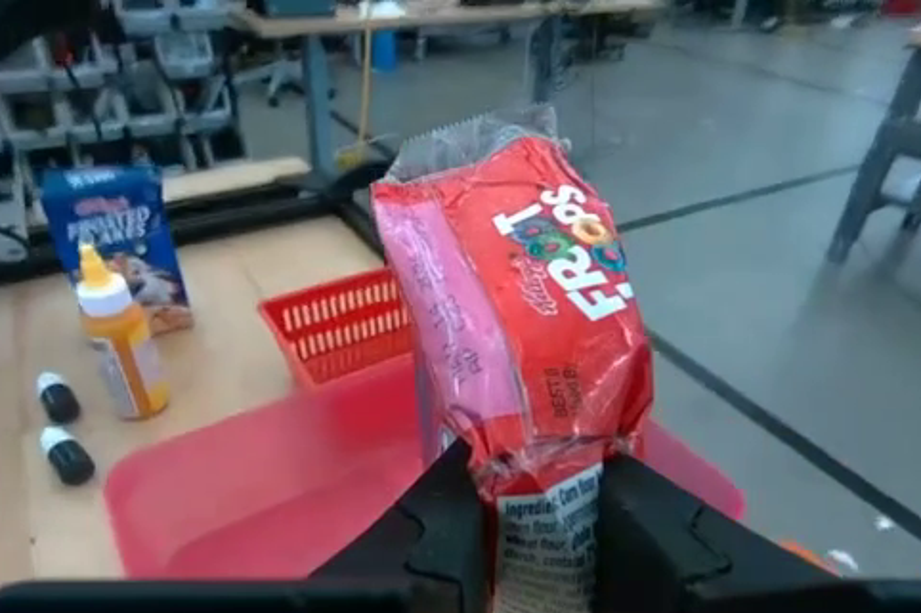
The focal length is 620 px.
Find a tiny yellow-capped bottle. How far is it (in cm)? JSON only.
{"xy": [113, 317], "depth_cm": 36.4}
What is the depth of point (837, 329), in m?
2.014
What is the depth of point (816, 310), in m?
2.106
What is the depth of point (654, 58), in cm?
491.5
